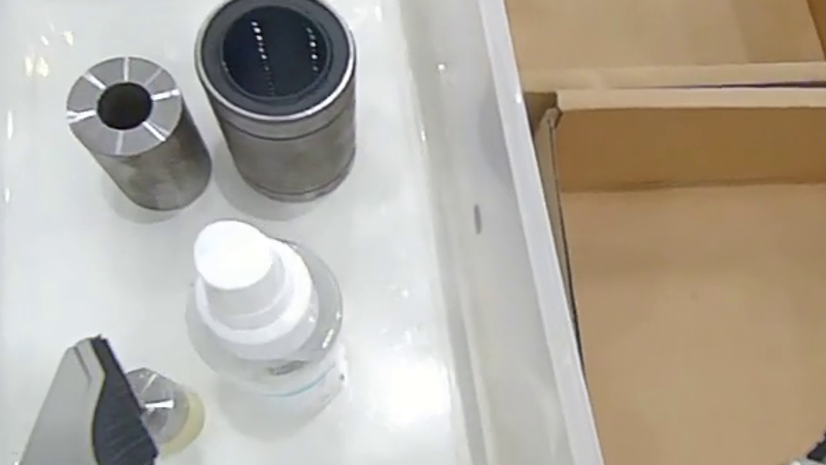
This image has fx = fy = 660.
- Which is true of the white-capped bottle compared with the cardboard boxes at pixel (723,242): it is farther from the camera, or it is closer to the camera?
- Closer
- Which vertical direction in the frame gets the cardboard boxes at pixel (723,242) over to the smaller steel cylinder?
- Up
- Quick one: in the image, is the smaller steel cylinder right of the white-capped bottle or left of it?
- Left
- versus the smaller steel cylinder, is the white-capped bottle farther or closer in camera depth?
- Closer
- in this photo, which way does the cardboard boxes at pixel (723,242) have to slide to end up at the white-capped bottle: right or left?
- Left
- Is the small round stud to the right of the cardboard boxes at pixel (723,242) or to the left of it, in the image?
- Left
